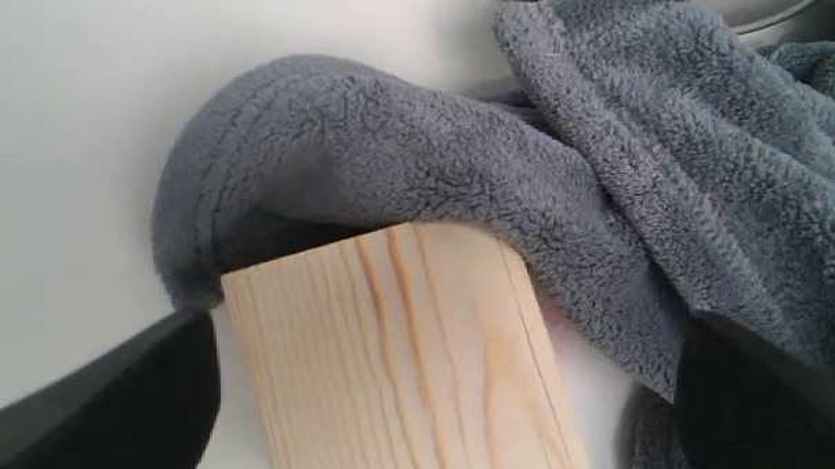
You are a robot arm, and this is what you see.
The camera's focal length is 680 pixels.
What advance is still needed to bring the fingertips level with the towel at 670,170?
97 mm.

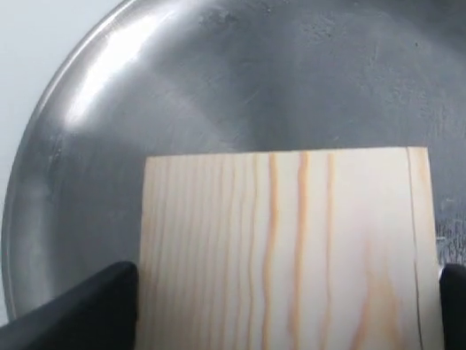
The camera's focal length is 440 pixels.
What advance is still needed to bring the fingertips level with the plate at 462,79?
102 mm.

